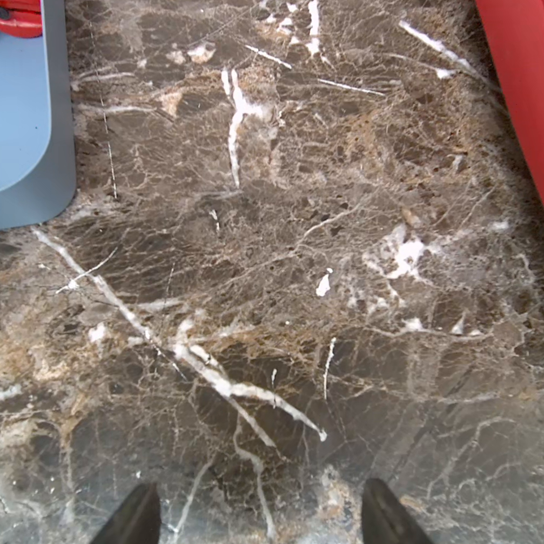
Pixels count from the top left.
- How far apart sideways are the gripper tips and the red flashlight at pixel <6, 9>, and in what direction?
- 5.3 in to the left
- Along the direction of approach, how far does the red flashlight at pixel <6, 9> lie ahead of the tips?
- ~6.7 in
- In the wrist image, what vertical offset does the red flashlight at pixel <6, 9> have from the end effector's pointing axis?
- 5.0 in up
